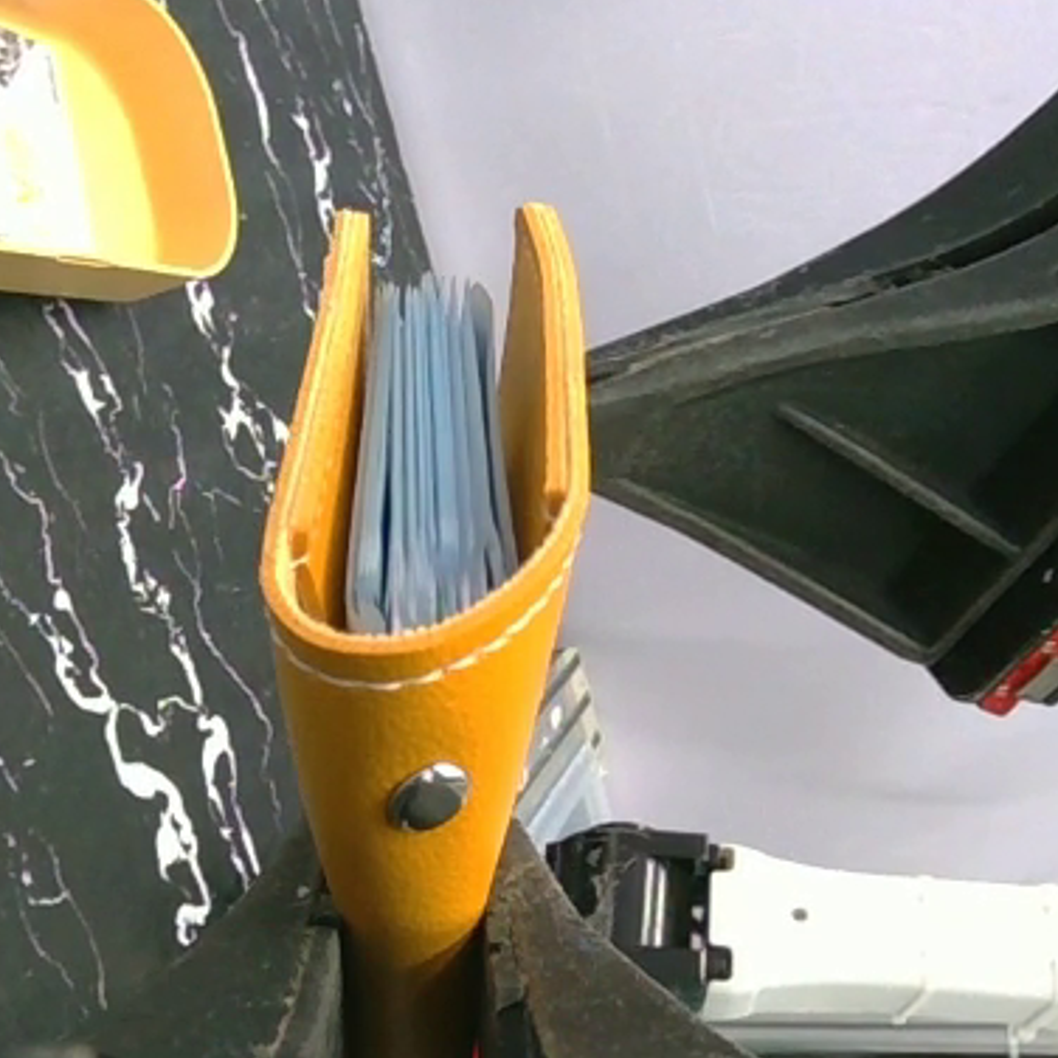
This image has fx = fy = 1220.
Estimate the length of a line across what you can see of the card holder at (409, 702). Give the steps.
Physical size ≈ 2.0 cm
Edges: (281, 695), (530, 740)
Size in pixels = √((530 − 281)² + (740 − 695)²) = 253 px
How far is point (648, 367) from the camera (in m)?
0.177
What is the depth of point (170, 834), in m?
0.445
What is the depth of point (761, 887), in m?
0.507
